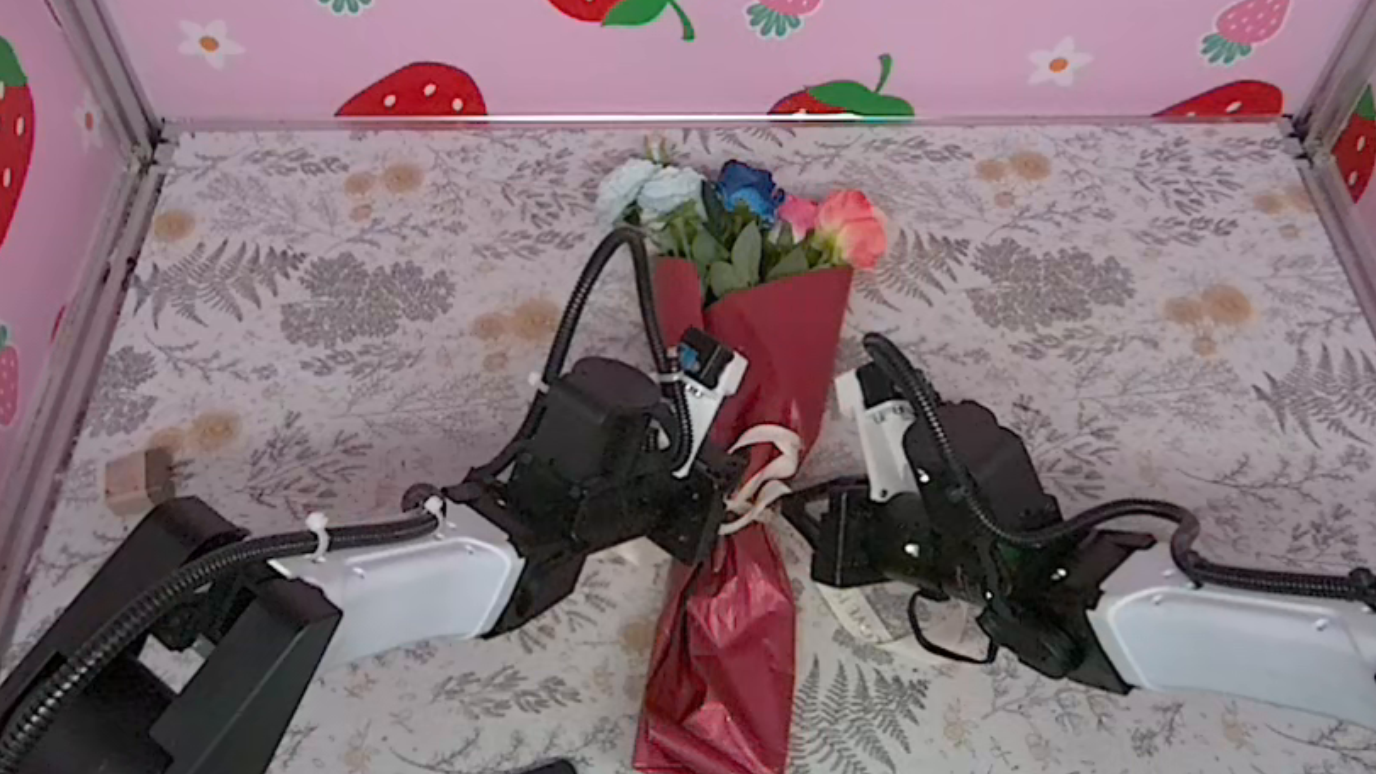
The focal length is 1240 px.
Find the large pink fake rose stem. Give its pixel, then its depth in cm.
(862, 224), 110.7 cm
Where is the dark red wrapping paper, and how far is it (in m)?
(720, 725), 0.827 m
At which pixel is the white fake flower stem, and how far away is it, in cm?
(655, 190), 110.5 cm
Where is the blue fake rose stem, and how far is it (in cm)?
(742, 185), 110.1 cm
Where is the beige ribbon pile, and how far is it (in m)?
(767, 493), 0.904 m
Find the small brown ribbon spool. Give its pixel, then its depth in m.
(134, 482), 0.962 m
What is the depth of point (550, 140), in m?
1.235
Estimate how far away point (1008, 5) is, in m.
1.169
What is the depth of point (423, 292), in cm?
111.4
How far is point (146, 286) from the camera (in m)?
1.118
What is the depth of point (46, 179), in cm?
108.0
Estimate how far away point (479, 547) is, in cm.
63.9
